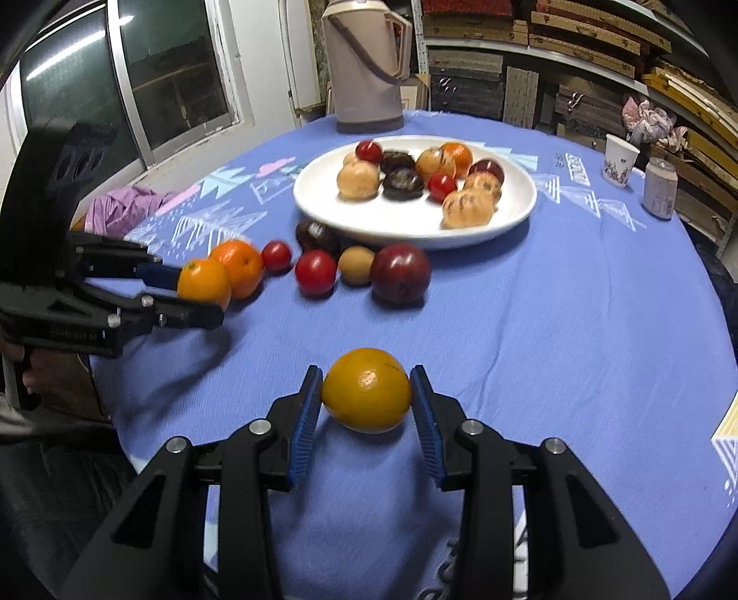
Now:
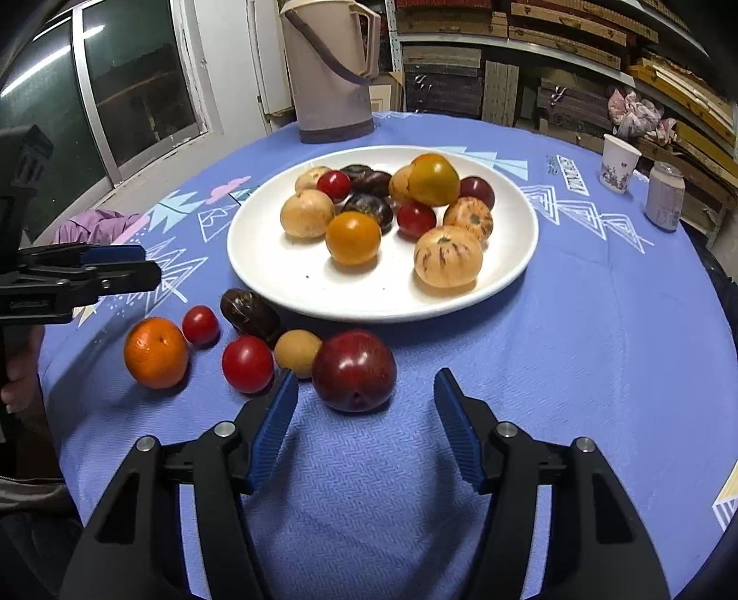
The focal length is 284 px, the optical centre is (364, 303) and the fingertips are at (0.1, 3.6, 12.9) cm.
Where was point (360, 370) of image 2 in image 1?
[407, 266]
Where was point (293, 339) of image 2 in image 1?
[353, 252]
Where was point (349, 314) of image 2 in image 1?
[396, 234]
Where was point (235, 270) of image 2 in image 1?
[304, 211]
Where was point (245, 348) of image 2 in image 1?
[316, 259]
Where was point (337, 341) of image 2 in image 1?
[388, 249]
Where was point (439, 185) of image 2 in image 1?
[460, 162]
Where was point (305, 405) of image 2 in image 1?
[361, 305]
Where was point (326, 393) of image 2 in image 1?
[380, 285]
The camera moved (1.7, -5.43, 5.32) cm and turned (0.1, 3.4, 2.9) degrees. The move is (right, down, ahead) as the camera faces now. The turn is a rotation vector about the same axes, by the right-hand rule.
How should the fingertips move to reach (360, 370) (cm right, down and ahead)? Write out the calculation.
In image 1: (407, 266)
Lens distortion: small
Corrected for the turn = (407, 266) rotated by (-0.1, -3.4, -2.9) degrees = (388, 265)
Shift in y = 265 - 370 = -105 px
Pixels from centre = 265 - 303 = -38 px
Depth = (focal length * move down - pixels from centre * move ahead) / shift = (284 * (-5.43) - (-38) * 5.32) / (-105) = (-1542.12 - (-202.16)) / (-105) = -1339.96 / (-105) = 12.8 cm
Right of the camera = (x - centre x) * depth / focal length = (360 - 364) * 12.8 / 284 = -0.2 cm
Down from the camera = (y - centre y) * depth / focal length = (370 - 303) * 12.8 / 284 = 3.0 cm
Offset = (right, down, depth) - fingertips = (-0.2, 3.0, 12.8) - (0.1, 3.6, 12.9) = (-0.3, -0.6, -0.1) cm
Between the fingers? yes
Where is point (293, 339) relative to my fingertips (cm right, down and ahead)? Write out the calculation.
In image 1: (353, 252)
Lens distortion: small
Corrected for the turn = (353, 252) rotated by (-0.1, -3.4, -2.9) degrees = (334, 253)
Shift in y = 253 - 339 = -86 px
Pixels from centre = 253 - 303 = -50 px
Depth = (focal length * move down - pixels from centre * move ahead) / shift = (284 * (-5.43) - (-50) * 5.32) / (-86) = (-1542.12 - (-266)) / (-86) = -1276.12 / (-86) = 14.8 cm
Right of the camera = (x - centre x) * depth / focal length = (293 - 364) * 14.8 / 284 = -3.7 cm
Down from the camera = (y - centre y) * depth / focal length = (339 - 303) * 14.8 / 284 = 1.9 cm
Offset = (right, down, depth) - fingertips = (-3.7, 1.9, 14.8) - (0.1, 3.6, 12.9) = (-3.8, -1.7, 1.9) cm
Between the fingers? no
